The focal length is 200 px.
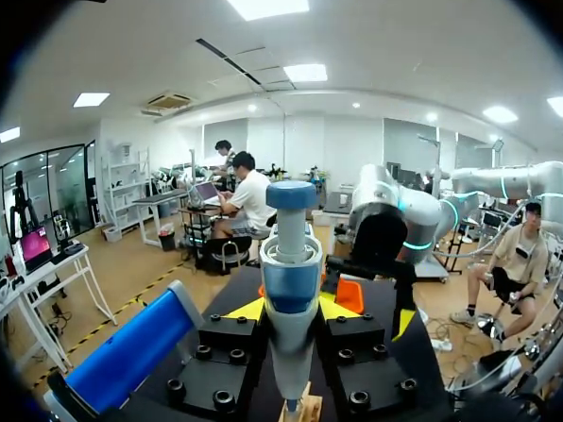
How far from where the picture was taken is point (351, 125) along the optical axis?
467.1 cm

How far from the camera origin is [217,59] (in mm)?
1999

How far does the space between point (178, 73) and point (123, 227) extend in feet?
10.297

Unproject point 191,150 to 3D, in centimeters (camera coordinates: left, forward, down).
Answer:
(139.8, 279.5, -95.1)

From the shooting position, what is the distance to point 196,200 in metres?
2.159

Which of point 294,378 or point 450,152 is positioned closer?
point 294,378

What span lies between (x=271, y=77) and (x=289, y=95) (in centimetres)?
77.6

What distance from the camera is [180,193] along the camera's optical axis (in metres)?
3.111

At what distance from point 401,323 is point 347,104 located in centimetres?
457.5

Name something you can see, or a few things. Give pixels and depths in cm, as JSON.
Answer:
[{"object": "pipette", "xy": [289, 291], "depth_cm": 7.9}]

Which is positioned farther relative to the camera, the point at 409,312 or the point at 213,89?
the point at 213,89

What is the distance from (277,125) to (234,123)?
1.369 meters

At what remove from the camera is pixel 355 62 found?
202.9 centimetres

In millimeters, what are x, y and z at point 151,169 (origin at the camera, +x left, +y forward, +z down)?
(3390, 4372, -1132)

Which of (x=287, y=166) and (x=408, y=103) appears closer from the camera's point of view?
(x=408, y=103)

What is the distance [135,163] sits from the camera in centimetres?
364.0

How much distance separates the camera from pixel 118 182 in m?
3.264

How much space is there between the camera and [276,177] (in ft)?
14.613
